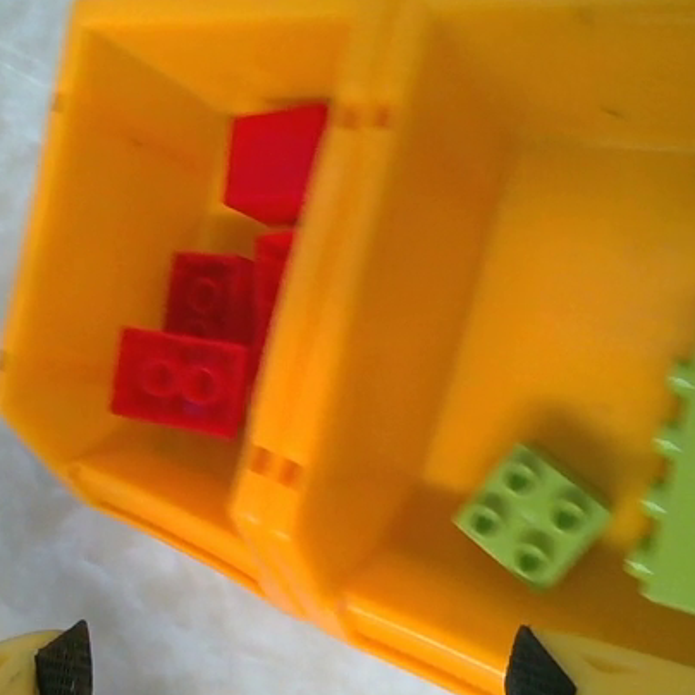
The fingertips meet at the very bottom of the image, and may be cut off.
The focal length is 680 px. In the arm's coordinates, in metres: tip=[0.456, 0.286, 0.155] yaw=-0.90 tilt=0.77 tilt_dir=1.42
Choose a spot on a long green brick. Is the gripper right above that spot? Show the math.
Long green brick: pixel (692, 565)
Going straight down, the gripper lands at: (519, 561)
Gap right in the picture ~ 0.043 m
Gap up in the picture ~ 0.003 m
Picture right, in the arm's axes = (cos(yaw), sin(yaw)) = (cos(-0.90), sin(-0.90)) = (0.622, -0.783)
Picture up, in the arm's axes = (-sin(yaw), cos(yaw)) = (0.783, 0.622)
Move = gap right * picture right + gap up * picture up = 0.043 * (0.622, -0.783) + 0.003 * (0.783, 0.622) = (0.029, -0.032) m
New position = tip + move = (0.456, 0.286) + (0.029, -0.032) = (0.485, 0.254) m
Length of the move = sqrt(0.029**2 + (-0.032)**2) = 0.043 m
Lined up (within 0.02 m)? 0.043 >= 0.02, so no
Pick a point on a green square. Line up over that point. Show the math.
Green square: pixel (530, 516)
Going straight down, the gripper lands at: (519, 561)
Gap right in the picture ~ 0.003 m
Gap up in the picture ~ 0.012 m
Picture right, in the arm's axes = (cos(yaw), sin(yaw)) = (cos(-0.90), sin(-0.90)) = (0.622, -0.783)
Picture up, in the arm's axes = (-sin(yaw), cos(yaw)) = (0.783, 0.622)
Move = gap right * picture right + gap up * picture up = 0.003 * (0.622, -0.783) + 0.012 * (0.783, 0.622) = (0.011, 0.005) m
New position = tip + move = (0.456, 0.286) + (0.011, 0.005) = (0.467, 0.291) m
Length of the move = sqrt(0.011**2 + 0.005**2) = 0.012 m
Lined up before moving (within 0.02 m)? 0.012 < 0.02, so yes
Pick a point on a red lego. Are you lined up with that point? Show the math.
Red lego: pixel (186, 382)
Going straight down, the gripper lands at: (519, 561)
Gap right in the picture ~ -0.105 m
Gap up in the picture ~ 0.055 m
Picture right, in the arm's axes = (cos(yaw), sin(yaw)) = (cos(-0.90), sin(-0.90)) = (0.622, -0.783)
Picture up, in the arm's axes = (-sin(yaw), cos(yaw)) = (0.783, 0.622)
Move = gap right * picture right + gap up * picture up = -0.105 * (0.622, -0.783) + 0.055 * (0.783, 0.622) = (-0.022, 0.116) m
New position = tip + move = (0.456, 0.286) + (-0.022, 0.116) = (0.434, 0.402) m
Length of the move = sqrt((-0.022)**2 + 0.116**2) = 0.118 m
Lined up (within 0.02 m)? 0.118 >= 0.02, so no
